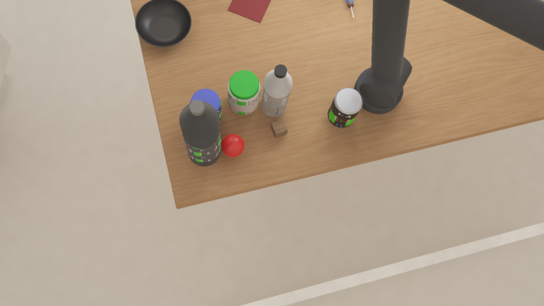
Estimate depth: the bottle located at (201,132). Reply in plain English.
From the viewpoint of this photo, the bottle located at (201,132) is 3.8 feet away.
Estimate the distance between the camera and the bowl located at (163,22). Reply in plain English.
The z-distance from the camera to the bowl located at (163,22) is 5.0 feet.
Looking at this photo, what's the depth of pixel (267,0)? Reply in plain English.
Relative to the camera, pixel (267,0) sits at a depth of 5.1 feet.
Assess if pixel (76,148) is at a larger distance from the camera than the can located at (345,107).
yes
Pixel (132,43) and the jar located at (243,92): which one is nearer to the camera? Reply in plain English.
Of the two, pixel (132,43) and the jar located at (243,92), the one nearest the camera is the jar located at (243,92).
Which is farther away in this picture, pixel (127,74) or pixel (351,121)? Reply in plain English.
Of the pair pixel (127,74) and pixel (351,121), the one farther out is pixel (127,74).
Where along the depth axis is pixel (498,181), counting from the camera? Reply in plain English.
The range from the camera to pixel (498,181) is 7.7 feet.
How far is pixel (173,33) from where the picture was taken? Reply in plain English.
In this image, the depth of pixel (173,33) is roughly 4.9 feet.
